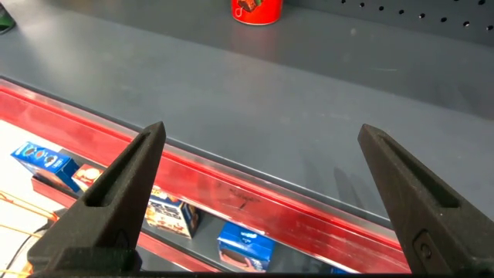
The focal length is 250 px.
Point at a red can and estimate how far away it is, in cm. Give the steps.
Position in the image: (249, 14)
Opposite edges: (231, 12), (280, 12)
Span in the image = 280 - 231 = 49 px
Physical span ≈ 5.8 cm
Depth = focal length × physical span / span in the image = 250 × 5.8 / 49 = 29.6 cm
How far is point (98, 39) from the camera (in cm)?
26.7
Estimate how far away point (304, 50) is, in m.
0.257
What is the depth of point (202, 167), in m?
0.171
